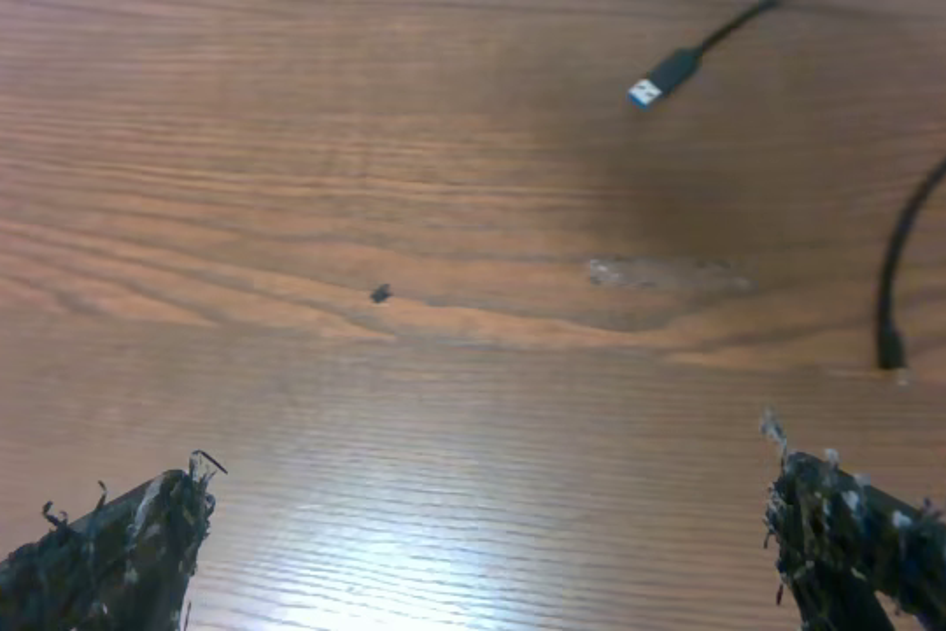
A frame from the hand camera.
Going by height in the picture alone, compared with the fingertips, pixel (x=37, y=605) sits lower.
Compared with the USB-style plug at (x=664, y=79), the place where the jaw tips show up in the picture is lower.
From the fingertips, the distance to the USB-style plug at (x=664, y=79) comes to 279 mm.
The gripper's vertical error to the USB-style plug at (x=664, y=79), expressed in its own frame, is 59 mm up.
